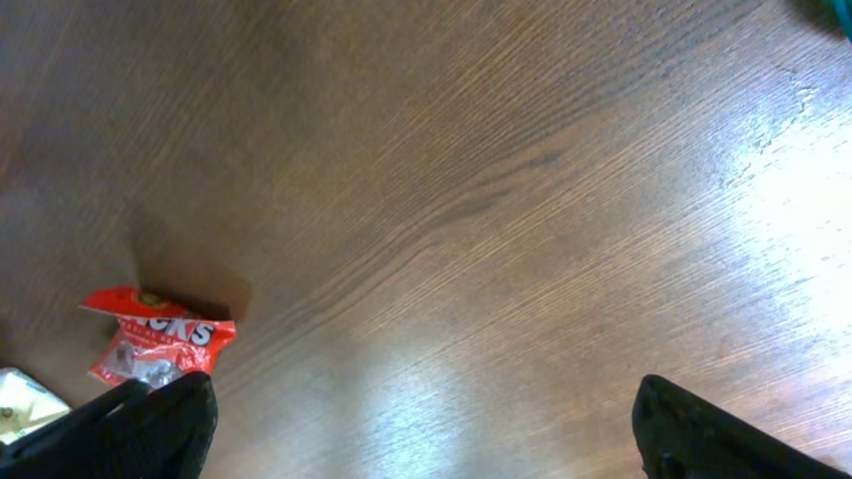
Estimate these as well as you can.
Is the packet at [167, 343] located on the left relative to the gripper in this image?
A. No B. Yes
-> B.
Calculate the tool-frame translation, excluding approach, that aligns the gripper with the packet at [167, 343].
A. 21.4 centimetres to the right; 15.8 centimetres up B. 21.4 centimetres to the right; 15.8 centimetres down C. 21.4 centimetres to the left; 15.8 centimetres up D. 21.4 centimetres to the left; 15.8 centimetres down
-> D.
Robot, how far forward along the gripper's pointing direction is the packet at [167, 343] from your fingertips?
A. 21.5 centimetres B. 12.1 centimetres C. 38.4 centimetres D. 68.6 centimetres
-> A.
